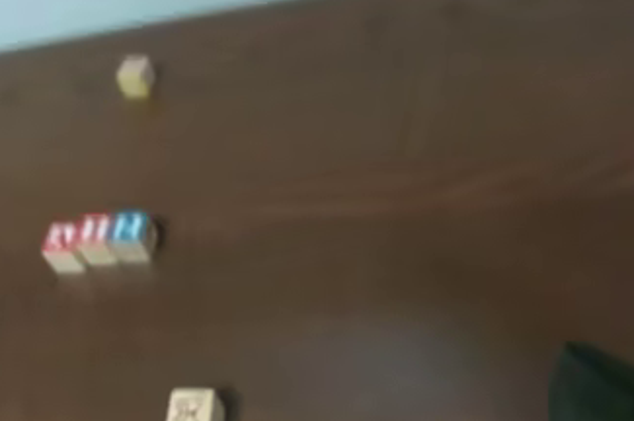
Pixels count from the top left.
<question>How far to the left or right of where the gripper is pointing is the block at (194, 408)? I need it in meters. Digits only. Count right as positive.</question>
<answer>-0.025</answer>
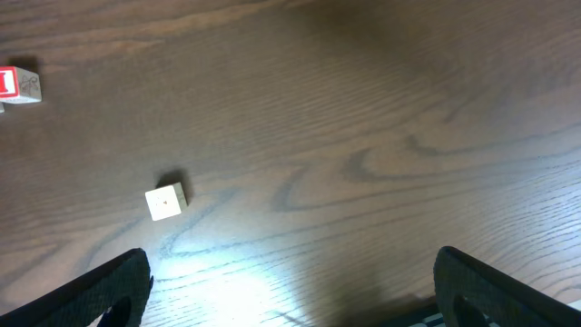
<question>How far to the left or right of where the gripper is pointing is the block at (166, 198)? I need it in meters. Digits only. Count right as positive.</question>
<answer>-0.125</answer>
